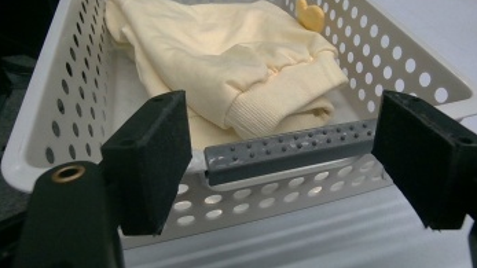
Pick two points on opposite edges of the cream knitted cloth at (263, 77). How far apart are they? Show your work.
True size ≈ 14.3 cm
Opposite edges: (137, 66), (341, 84)
Size in the image = sqrt((341 - 137)^2 + (84 - 66)^2) = 205 px
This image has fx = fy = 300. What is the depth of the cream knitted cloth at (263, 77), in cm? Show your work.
Distance from the camera = focal length * true size / size in the image = 300 * 14.3 / 205 = 20.9 cm
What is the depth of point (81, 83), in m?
0.17
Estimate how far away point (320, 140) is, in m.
0.12
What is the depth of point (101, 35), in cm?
23.6
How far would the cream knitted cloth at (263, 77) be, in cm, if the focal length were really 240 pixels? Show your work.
Distance from the camera = focal length * true size / size in the image = 240 * 14.3 / 205 = 16.7 cm
